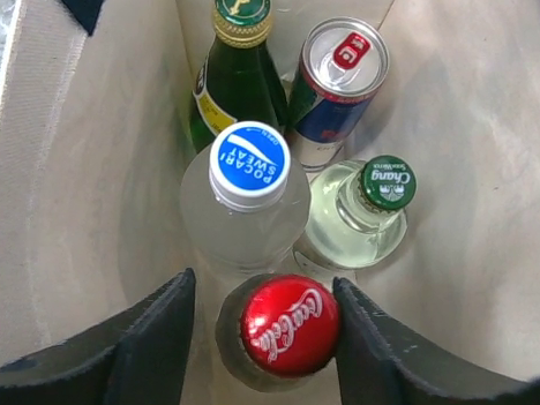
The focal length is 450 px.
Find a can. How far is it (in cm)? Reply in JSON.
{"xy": [343, 66], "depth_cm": 26.1}
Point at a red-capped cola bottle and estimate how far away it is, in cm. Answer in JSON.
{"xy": [278, 320], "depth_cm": 11.7}
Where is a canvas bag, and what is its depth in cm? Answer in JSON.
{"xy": [522, 257], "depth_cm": 18.4}
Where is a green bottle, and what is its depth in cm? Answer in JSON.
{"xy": [238, 89], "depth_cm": 24.7}
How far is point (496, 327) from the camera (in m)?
0.194
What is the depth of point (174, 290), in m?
0.127
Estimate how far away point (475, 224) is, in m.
0.213
